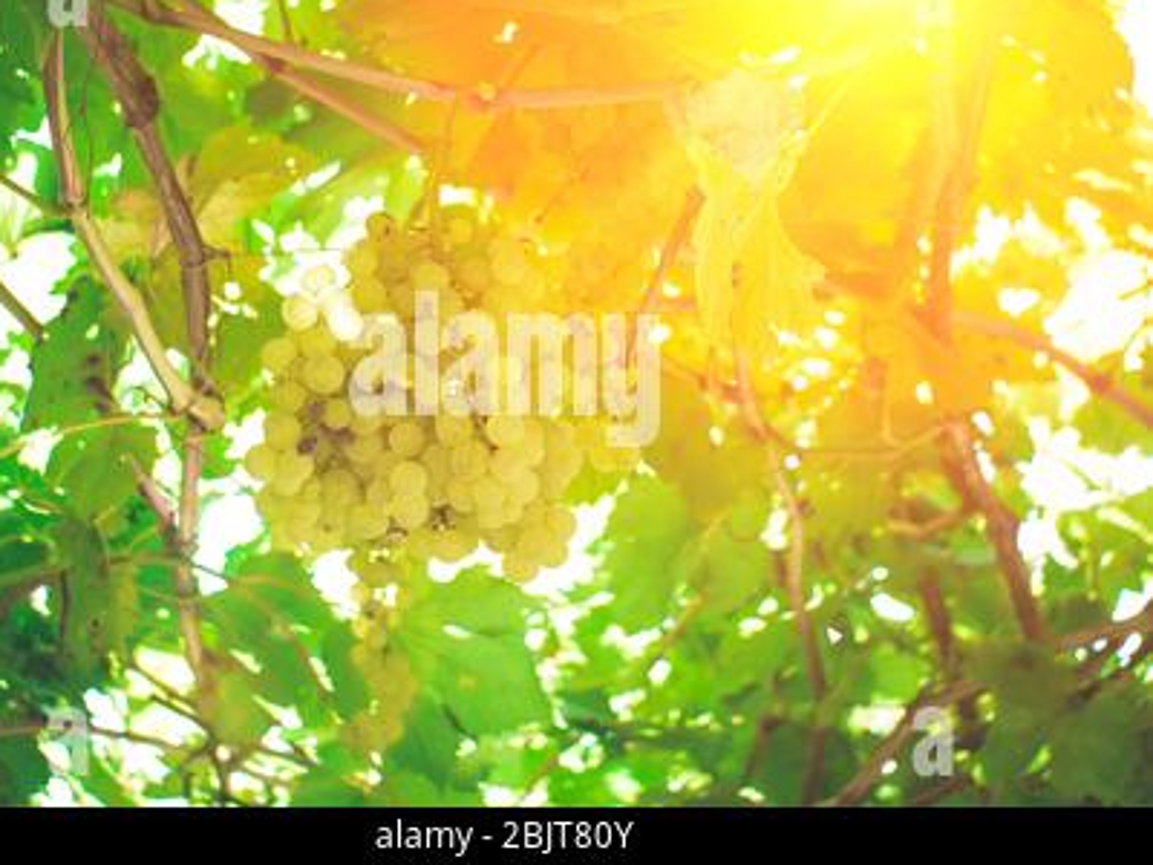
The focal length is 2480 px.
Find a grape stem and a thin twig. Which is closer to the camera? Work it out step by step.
Grape stem: at (788, 563), depth ≈ 135.4 cm
Thin twig: at (384, 76), depth ≈ 102.3 cm
Compare the depths: 102.3 < 135.4
Answer: thin twig
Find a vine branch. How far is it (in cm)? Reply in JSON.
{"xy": [108, 263], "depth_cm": 103.0}
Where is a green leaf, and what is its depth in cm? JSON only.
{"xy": [474, 653], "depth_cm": 122.7}
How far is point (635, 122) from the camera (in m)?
1.09
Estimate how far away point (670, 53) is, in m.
1.01
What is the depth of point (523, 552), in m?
0.99
